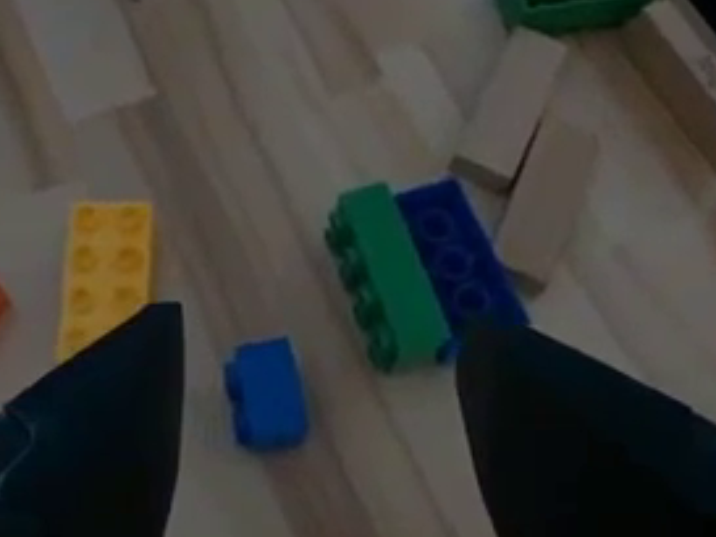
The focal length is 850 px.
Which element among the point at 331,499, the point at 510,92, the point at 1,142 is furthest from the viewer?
the point at 510,92

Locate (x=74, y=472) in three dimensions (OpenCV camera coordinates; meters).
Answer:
(-0.022, 0.015, 0.064)

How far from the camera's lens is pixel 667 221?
37.2 cm

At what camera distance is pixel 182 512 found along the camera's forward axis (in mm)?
301

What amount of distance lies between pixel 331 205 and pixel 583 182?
0.335 feet

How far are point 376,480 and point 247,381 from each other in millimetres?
63

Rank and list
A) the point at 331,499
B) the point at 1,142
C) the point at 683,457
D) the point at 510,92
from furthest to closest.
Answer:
the point at 510,92 > the point at 1,142 > the point at 331,499 > the point at 683,457

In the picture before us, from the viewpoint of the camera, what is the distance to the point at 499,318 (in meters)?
0.323

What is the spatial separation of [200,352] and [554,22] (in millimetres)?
215

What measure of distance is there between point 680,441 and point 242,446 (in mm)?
251

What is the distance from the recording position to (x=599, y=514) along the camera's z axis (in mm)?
77

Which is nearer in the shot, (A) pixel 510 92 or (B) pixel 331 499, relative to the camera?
(B) pixel 331 499

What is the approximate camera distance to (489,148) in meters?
0.355

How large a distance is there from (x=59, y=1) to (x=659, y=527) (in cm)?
37.1

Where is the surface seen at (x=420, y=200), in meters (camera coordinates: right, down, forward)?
(0.023, -0.027, 0.330)

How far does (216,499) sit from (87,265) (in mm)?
95

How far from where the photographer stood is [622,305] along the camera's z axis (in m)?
0.354

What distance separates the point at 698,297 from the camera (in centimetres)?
36.1

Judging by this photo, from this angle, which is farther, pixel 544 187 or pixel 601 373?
pixel 544 187

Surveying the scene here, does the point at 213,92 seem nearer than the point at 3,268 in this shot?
No

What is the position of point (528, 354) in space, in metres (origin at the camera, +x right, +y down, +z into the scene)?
(0.017, 0.009, 0.093)

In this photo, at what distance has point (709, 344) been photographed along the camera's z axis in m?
0.353

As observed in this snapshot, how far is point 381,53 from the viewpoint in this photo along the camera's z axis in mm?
384
